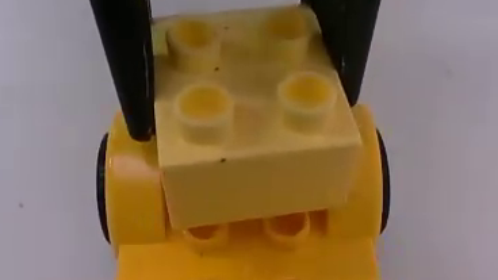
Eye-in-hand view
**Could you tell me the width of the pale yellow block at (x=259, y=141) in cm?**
3.3

